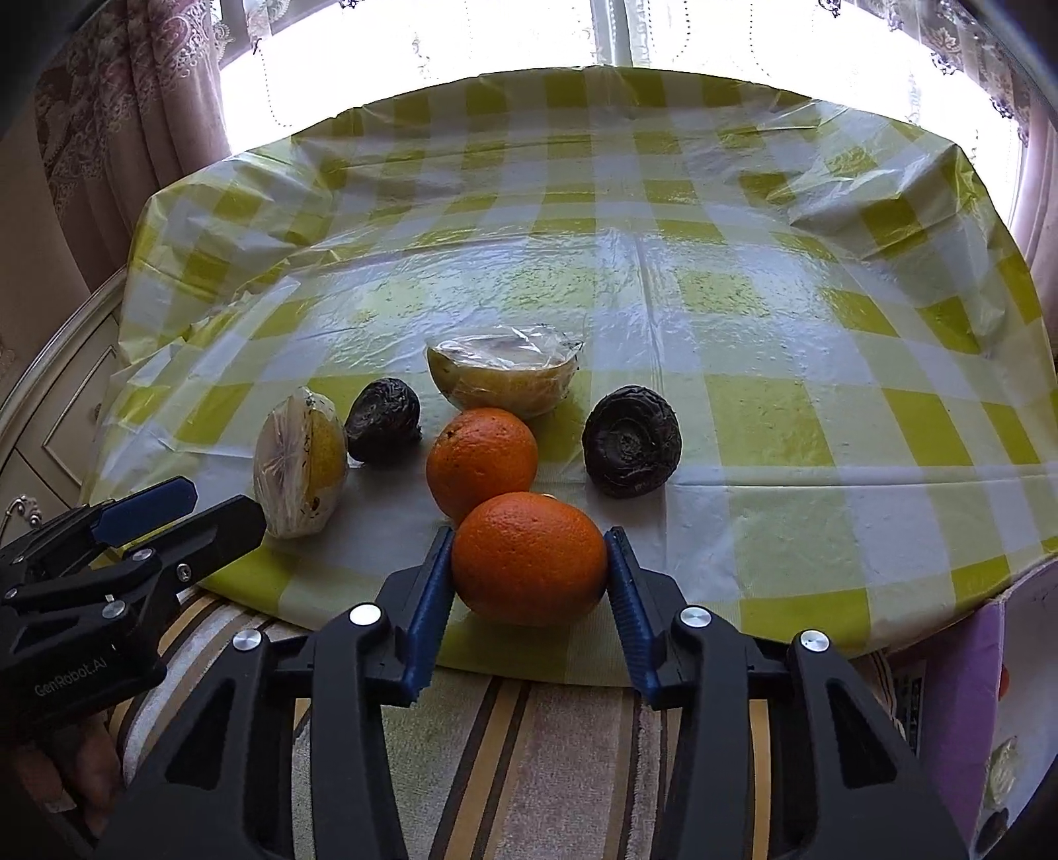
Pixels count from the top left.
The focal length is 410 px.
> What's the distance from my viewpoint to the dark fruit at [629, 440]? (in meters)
0.140 m
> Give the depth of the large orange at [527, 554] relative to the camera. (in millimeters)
98 mm
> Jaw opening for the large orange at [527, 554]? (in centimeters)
4.1 cm
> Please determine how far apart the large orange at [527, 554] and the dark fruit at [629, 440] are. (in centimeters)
6.2 cm
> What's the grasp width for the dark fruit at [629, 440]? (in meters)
0.035 m
